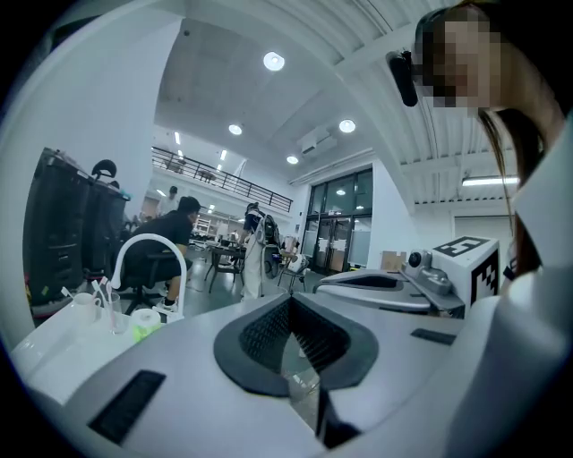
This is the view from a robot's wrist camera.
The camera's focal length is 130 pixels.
Query: For this image, determine the depth of the surface at [368, 244]. [metres]
Result: ~4.12 meters
Query: The surface at [195, 175] — depth (metres)?
Result: ~4.85 meters
Query: Work out how far the surface at [272, 136] is from the camera's viewpoint. [metres]
Result: ~5.04 meters
Query: What distance is the surface at [193, 170] from the camera at (metres)?
Result: ~4.75 meters
Query: Please tell me the depth of the surface at [390, 178] as seen from the camera. [metres]
Result: ~3.57 meters
